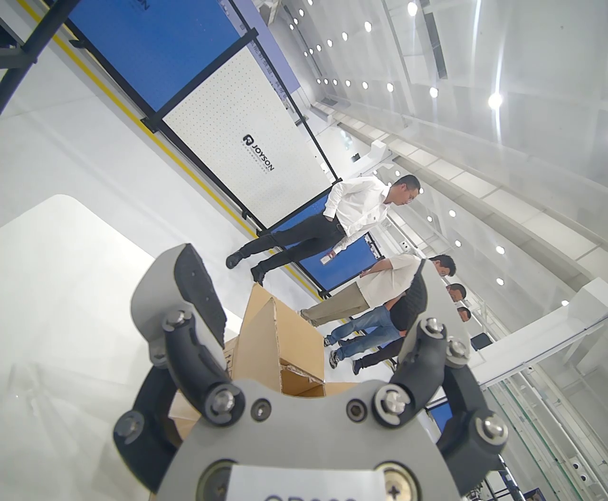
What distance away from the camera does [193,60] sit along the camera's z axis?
1.825 metres

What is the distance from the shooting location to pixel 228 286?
1.757 meters

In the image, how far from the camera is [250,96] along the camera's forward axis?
6.579 feet

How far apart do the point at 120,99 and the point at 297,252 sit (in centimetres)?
205.3

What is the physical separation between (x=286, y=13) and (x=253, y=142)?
562.1 cm

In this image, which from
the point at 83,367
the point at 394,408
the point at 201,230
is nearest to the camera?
the point at 394,408

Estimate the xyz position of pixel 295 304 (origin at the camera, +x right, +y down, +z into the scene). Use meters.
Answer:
(-0.156, 0.624, 2.636)

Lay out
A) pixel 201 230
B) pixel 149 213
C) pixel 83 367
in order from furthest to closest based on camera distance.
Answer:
pixel 201 230 → pixel 149 213 → pixel 83 367

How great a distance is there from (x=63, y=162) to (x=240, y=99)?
146.0 centimetres

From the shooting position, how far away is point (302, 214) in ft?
9.176

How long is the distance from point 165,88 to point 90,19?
28.09 inches

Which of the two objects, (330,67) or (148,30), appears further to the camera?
(330,67)

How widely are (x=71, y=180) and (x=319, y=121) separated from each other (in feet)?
19.677

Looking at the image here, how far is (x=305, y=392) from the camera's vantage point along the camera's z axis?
59.2cm

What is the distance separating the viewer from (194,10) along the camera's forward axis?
1.633m

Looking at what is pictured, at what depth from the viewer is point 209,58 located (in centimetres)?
183.3

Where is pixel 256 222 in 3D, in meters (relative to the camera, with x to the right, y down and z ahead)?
(-0.638, -0.351, 2.784)

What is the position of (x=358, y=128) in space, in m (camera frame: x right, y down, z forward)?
(1.376, -3.375, 6.197)

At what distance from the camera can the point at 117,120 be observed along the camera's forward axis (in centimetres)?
166.6

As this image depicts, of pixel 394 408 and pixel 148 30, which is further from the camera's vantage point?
pixel 148 30

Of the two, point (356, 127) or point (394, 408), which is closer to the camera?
point (394, 408)

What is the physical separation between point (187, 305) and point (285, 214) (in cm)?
275.7

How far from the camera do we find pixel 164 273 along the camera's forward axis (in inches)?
3.30
